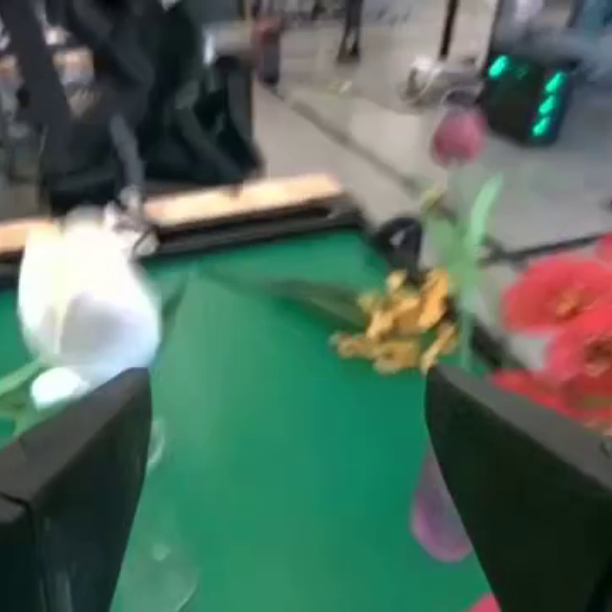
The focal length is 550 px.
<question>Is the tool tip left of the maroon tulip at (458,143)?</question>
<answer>yes</answer>
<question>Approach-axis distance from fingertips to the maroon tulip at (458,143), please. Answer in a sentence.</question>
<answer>The gripper's remaining advance to be level with the maroon tulip at (458,143) is 0.322 metres.</answer>
